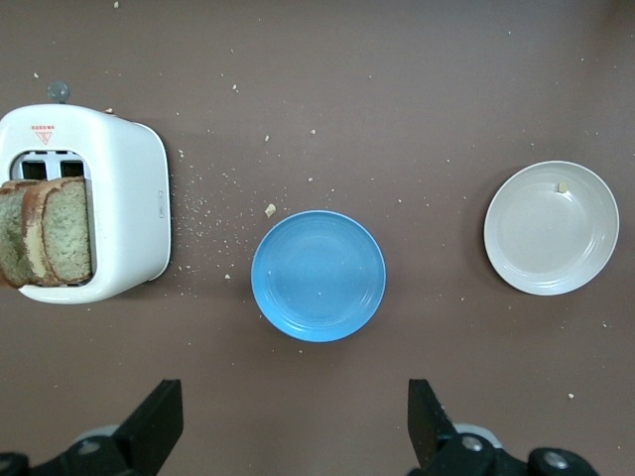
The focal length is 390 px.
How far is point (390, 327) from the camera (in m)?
0.60
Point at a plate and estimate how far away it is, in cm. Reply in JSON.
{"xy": [318, 268], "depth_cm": 58.5}
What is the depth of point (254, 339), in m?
0.60
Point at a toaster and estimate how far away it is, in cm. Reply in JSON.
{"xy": [50, 141], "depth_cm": 40.8}
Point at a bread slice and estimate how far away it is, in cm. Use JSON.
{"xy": [56, 238], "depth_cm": 37.7}
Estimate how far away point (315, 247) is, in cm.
58.0
